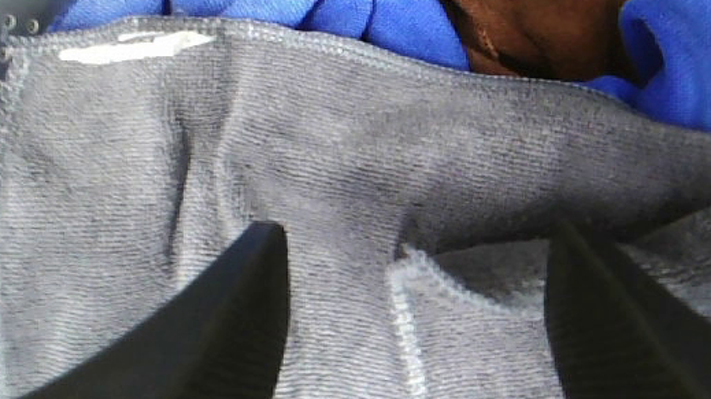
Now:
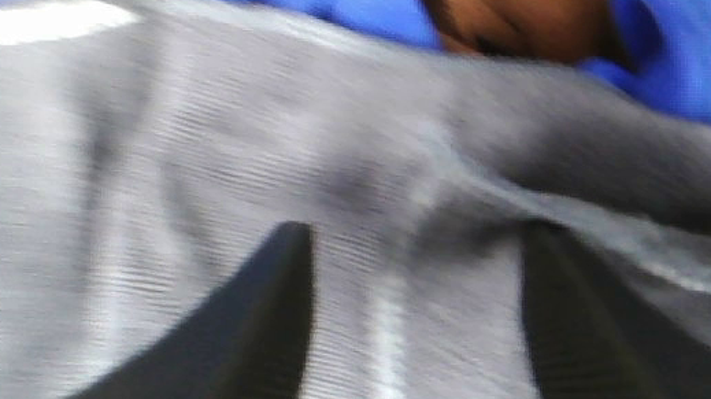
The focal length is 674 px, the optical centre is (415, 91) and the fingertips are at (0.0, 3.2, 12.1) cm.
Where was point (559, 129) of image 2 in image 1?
[569, 135]
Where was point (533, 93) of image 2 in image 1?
[549, 105]
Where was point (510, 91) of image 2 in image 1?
[530, 103]
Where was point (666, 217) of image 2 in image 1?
[652, 209]
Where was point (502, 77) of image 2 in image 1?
[523, 92]
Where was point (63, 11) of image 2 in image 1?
[153, 36]
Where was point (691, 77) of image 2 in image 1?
[685, 90]
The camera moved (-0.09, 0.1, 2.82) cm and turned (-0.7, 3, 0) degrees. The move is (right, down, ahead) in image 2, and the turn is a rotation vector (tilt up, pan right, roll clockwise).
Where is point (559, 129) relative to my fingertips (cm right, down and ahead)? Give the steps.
Same point in image 1: (569, 135)
Lens distortion: small
Corrected for the turn = (569, 135) rotated by (0.7, -3, 0) degrees = (532, 126)
Parallax in x = 532 − 559 = -27 px
Pixels from centre = 532 − 415 = 117 px
Depth = (focal length × move right − pixels from centre × move ahead) / parallax = (674 × (-0.09) − 117 × 2.82) / (-27) = (-60.66 − 329.94) / (-27) = -390.6 / (-27) = 14.5 cm
Right of the camera = (x − centre x) × depth / focal length = (559 − 415) × 14.5 / 674 = 3.1 cm
Down from the camera = (y − centre y) × depth / focal length = (129 − 91) × 14.5 / 674 = 0.8 cm
Offset = (right, down, depth) − fingertips = (3.1, 0.8, 14.5) − (0.0, 3.2, 12.1) = (3.1, -2.4, 2.4) cm
Is that point where the fingertips would close? no
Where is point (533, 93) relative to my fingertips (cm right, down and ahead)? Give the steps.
Same point in image 1: (549, 105)
Lens distortion: small, but there's too little parallax to triangulate reliably
Depth ≈ 14.8 cm
Right of the camera = (x − centre x) × depth / focal length = (533 − 415) × 14.8 / 674 = 2.6 cm
Down from the camera = (y − centre y) × depth / focal length = (93 − 91) × 14.8 / 674 = 0.0 cm
Offset = (right, down, depth) − fingertips = (2.6, 0.0, 14.8) − (0.0, 3.2, 12.1) = (2.6, -3.2, 2.7) cm
Is that point where the fingertips would close? no
